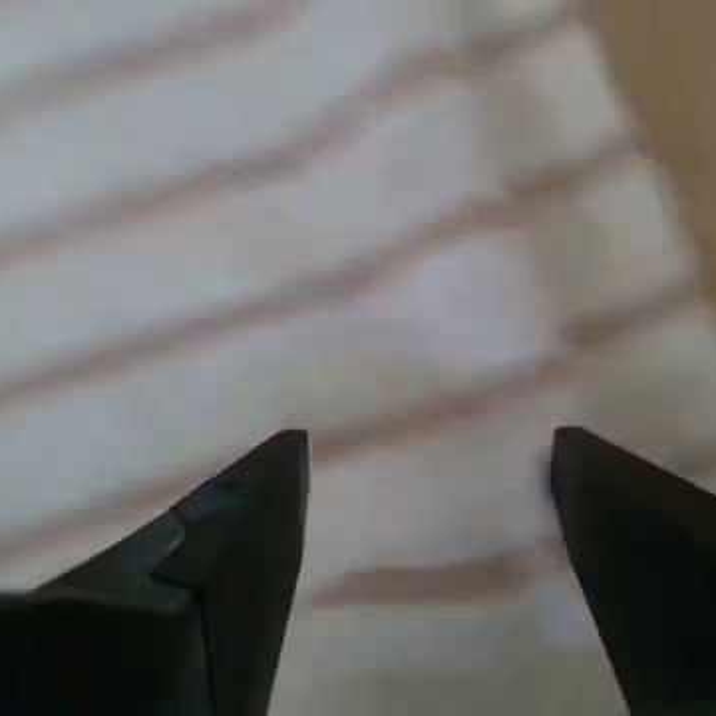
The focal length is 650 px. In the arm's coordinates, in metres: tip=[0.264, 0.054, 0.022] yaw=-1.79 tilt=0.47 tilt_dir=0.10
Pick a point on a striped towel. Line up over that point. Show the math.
Striped towel: at (140, 261)
Where the gripper would land: (445, 457)
Error right in the image: about -0.069 m
Error up in the image: about 0.043 m
Image right, in the arm's axes = (cos(yaw), sin(yaw)) = (cos(-1.79), sin(-1.79)) = (-0.217, -0.976)
Image up, in the arm's axes = (-sin(yaw), cos(yaw)) = (0.976, -0.217)
Move = error right * image right + error up * image up = -0.069 * (-0.217, -0.976) + 0.043 * (0.976, -0.217) = (0.057, 0.058) m
Goal = tip + move = (0.264, 0.054) + (0.057, 0.058) = (0.321, 0.112) m
Length of the move = sqrt(0.057^2 + 0.058^2) = 0.081 m
Already lined up (within 0.02 m)? 0.081 >= 0.02, so no
